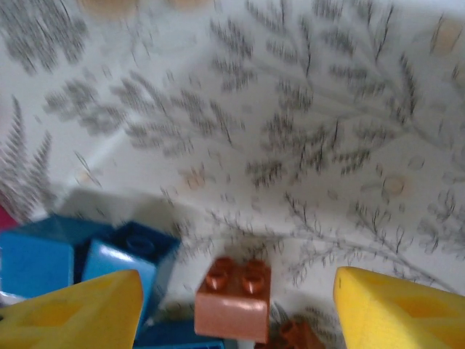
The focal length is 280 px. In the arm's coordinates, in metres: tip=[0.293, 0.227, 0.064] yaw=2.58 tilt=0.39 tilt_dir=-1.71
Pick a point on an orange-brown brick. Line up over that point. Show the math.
Orange-brown brick: pixel (233, 294)
Spot straight below the gripper: (253, 235)
Error right in the picture ≈ -0.006 m
Error up in the picture ≈ -0.017 m
Picture right, in the arm's axes = (cos(yaw), sin(yaw)) = (cos(2.58), sin(2.58)) = (-0.846, 0.533)
Picture up, in the arm's axes = (-sin(yaw), cos(yaw)) = (-0.533, -0.846)
Move = error right · picture right + error up · picture up = -0.006 · (-0.846, 0.533) + (-0.017) · (-0.533, -0.846) = (0.014, 0.011) m
Target = tip + move = (0.293, 0.227) + (0.014, 0.011) = (0.307, 0.238) m
Length of the move = √(0.014² + 0.011²) = 0.018 m
Lined up before moving (within 0.02 m)? 0.018 < 0.02, so yes
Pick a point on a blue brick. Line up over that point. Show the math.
Blue brick: pixel (176, 334)
Spot straight below the gripper: (253, 235)
Error right in the picture ≈ -0.039 m
Error up in the picture ≈ -0.052 m
Picture right, in the arm's axes = (cos(yaw), sin(yaw)) = (cos(2.58), sin(2.58)) = (-0.846, 0.533)
Picture up, in the arm's axes = (-sin(yaw), cos(yaw)) = (-0.533, -0.846)
Move = error right · picture right + error up · picture up = -0.039 · (-0.846, 0.533) + (-0.052) · (-0.533, -0.846) = (0.061, 0.023) m
Target = tip + move = (0.293, 0.227) + (0.061, 0.023) = (0.354, 0.250) m
Length of the move = √(0.061² + 0.023²) = 0.065 m
Lined up before moving (within 0.02 m)? 0.065 ≥ 0.02, so no
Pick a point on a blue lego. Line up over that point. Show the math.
Blue lego: pixel (44, 252)
Spot straight below the gripper: (253, 235)
Error right in the picture ≈ -0.093 m
Error up in the picture ≈ -0.002 m
Picture right, in the arm's axes = (cos(yaw), sin(yaw)) = (cos(2.58), sin(2.58)) = (-0.846, 0.533)
Picture up, in the arm's axes = (-sin(yaw), cos(yaw)) = (-0.533, -0.846)
Move = error right · picture right + error up · picture up = -0.093 · (-0.846, 0.533) + (-0.002) · (-0.533, -0.846) = (0.080, -0.048) m
Target = tip + move = (0.293, 0.227) + (0.080, -0.048) = (0.373, 0.179) m
Length of the move = √(0.080² + (-0.048)²) = 0.093 m
Lined up before moving (within 0.02 m)? 0.093 ≥ 0.02, so no
